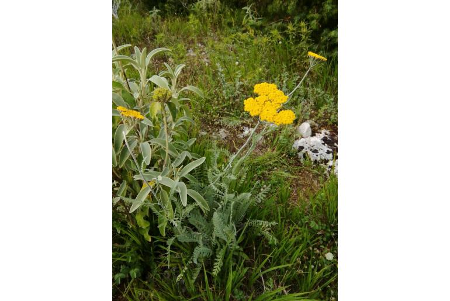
Input: Tell me if the broad green leaf at (166,204) is wider than 44 millimetres.
1) Yes
2) No
Output: 2)
Input: Checking: how far is the white rock at (315,147) from my camera right now?
1) 265 millimetres
2) 543 millimetres
3) 2280 millimetres
4) 1113 millimetres
Output: 4)
